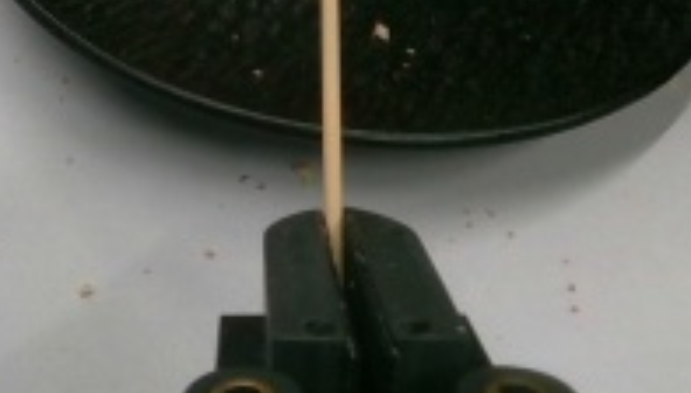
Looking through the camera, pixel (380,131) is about 0.159 meters away.
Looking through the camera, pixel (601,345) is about 0.163 meters away.
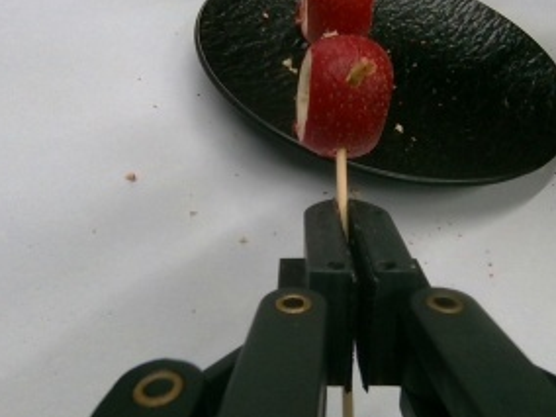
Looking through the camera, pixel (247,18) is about 0.243 meters away.
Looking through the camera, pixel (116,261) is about 0.156 meters away.
